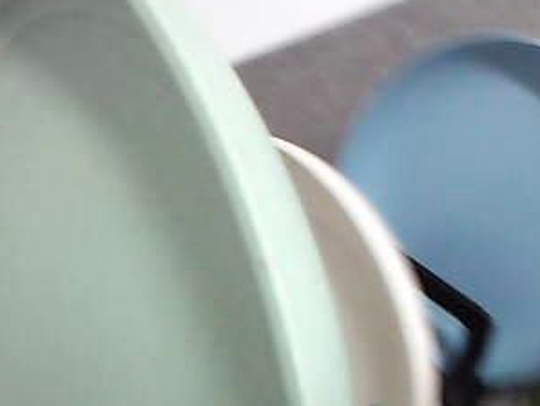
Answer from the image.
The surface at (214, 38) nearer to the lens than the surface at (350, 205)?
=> No.
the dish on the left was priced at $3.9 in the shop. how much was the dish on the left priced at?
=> it was priced at $3.9.
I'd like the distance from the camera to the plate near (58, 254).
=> Approximately 19.8 cm.
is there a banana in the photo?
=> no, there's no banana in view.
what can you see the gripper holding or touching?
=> i can't clearly see the gripper in this view, so i can't tell if it's holding anything.
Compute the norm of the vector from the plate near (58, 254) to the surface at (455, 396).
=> Approximately 32.1 cm.
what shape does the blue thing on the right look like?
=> it looks round.
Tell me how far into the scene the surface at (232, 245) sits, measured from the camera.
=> Approximately 15.7 cm.
